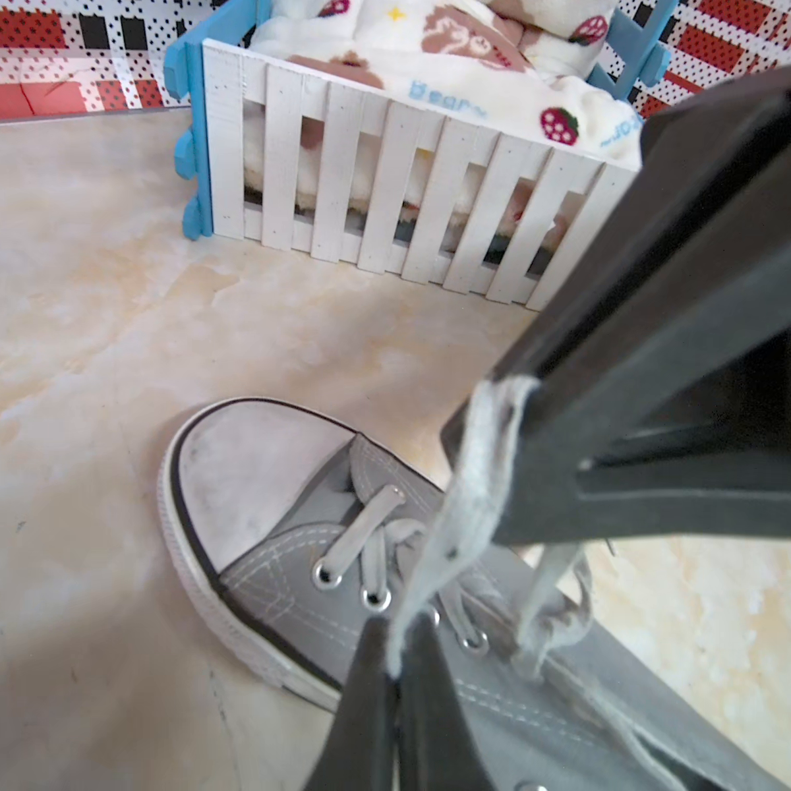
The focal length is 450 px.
### am I lined up on the sneaker at (296, 512) to within 1.4 cm
No

### Depth of the sneaker at (296, 512) from the viewer? Tell me briefly.
Looks like 14.8 cm.

